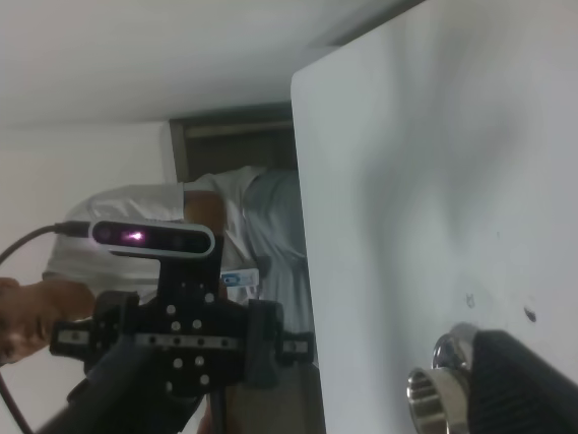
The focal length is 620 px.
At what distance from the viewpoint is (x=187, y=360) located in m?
0.306

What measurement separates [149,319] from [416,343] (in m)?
0.266

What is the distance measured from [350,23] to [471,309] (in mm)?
296

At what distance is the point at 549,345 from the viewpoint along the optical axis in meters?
0.336

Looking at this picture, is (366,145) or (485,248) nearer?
(485,248)

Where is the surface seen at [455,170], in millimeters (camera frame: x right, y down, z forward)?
(109, -31, 406)

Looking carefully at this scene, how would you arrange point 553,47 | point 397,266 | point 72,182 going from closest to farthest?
point 553,47, point 397,266, point 72,182

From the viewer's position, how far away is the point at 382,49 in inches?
19.28

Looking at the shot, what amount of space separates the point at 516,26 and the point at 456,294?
0.184 m

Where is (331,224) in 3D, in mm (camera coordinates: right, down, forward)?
(46, 8, 664)

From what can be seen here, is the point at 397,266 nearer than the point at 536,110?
No

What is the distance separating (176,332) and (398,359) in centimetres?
28.6

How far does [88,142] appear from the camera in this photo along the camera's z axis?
1.455m

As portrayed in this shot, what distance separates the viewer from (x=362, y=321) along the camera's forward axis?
614mm

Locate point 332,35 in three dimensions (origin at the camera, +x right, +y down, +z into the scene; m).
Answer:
(0.043, -0.179, 0.609)

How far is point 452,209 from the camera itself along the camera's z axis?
41.8cm

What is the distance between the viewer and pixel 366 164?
0.552 metres

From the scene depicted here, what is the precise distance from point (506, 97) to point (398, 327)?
252mm

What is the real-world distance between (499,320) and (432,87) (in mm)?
160

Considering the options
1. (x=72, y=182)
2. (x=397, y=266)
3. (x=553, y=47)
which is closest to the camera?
(x=553, y=47)

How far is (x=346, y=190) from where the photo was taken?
609mm

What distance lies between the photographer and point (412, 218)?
47.8 centimetres

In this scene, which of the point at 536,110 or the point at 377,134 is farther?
the point at 377,134
